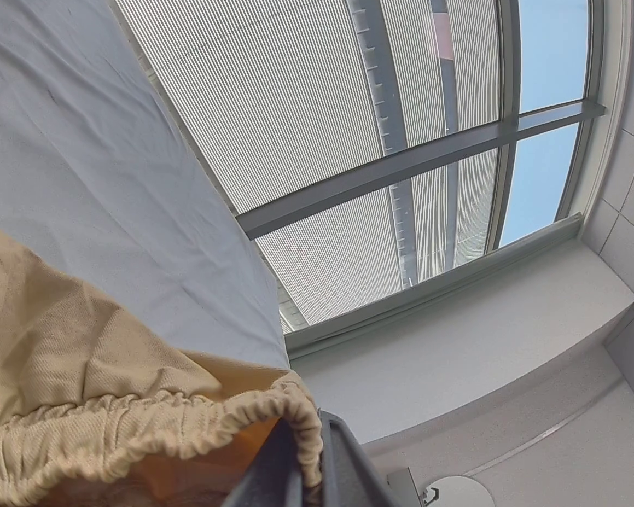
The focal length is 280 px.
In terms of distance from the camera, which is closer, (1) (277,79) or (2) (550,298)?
(1) (277,79)

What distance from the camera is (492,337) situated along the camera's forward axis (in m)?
1.749

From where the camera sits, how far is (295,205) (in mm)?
1420

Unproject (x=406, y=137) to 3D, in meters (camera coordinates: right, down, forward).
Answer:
(0.468, -0.612, 1.404)

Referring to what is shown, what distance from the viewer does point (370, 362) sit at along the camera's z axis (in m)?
1.883

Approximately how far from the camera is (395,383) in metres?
1.747

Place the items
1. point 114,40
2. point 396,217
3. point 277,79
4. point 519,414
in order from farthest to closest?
1. point 519,414
2. point 396,217
3. point 277,79
4. point 114,40

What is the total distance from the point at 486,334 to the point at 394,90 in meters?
1.655

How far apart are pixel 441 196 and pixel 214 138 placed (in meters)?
1.277

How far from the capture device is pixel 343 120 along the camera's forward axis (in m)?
1.264

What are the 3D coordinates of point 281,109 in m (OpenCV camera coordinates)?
(-0.147, -0.629, 1.156)

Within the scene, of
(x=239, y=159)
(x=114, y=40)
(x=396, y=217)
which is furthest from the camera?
(x=396, y=217)

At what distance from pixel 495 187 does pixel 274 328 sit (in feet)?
5.493

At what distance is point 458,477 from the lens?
1.700 m

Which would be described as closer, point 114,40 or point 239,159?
point 114,40

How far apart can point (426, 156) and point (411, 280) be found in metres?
0.956

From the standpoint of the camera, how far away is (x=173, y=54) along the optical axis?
2.850 ft

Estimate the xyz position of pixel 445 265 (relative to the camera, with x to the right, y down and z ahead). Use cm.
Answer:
(96.6, 8.3, 204.1)

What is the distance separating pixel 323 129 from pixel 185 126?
613 mm

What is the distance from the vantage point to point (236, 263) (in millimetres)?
1062

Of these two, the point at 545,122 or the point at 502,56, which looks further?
the point at 545,122

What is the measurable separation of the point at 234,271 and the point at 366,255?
94.8 cm

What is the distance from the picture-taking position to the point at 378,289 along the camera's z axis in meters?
1.991
